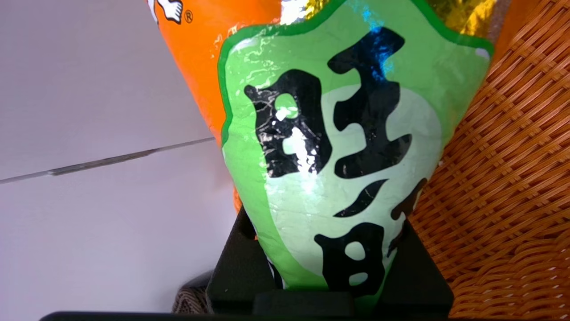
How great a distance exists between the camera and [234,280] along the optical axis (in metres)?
0.07

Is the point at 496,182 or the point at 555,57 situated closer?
the point at 555,57

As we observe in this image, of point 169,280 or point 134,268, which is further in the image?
point 169,280

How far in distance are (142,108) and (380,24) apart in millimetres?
201

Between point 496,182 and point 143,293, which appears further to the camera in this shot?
point 143,293

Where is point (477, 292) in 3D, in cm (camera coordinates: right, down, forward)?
(10.9, 7.5, 16.5)

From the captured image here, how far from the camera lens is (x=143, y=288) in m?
0.36

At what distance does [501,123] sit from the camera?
0.530 feet

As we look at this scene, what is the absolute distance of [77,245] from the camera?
0.841 ft

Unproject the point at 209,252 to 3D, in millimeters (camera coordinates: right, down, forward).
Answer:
(-101, 116, 373)

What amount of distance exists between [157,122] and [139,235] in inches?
5.20

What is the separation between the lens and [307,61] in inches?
1.80

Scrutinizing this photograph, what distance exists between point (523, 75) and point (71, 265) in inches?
14.88

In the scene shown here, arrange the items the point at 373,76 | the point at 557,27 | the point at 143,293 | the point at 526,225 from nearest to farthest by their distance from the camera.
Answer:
the point at 373,76
the point at 557,27
the point at 526,225
the point at 143,293

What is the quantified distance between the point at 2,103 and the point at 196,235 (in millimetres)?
211

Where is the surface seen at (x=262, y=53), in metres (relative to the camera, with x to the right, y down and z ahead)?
(-0.004, -0.017, 0.046)

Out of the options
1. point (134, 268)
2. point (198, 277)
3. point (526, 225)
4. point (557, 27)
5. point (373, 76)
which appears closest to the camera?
point (373, 76)

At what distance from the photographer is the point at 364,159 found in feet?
0.17

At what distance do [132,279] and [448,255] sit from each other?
332mm

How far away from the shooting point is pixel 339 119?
0.161 ft

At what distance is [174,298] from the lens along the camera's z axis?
0.42m

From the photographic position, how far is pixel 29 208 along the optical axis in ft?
0.69

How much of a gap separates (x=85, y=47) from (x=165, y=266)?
0.875ft
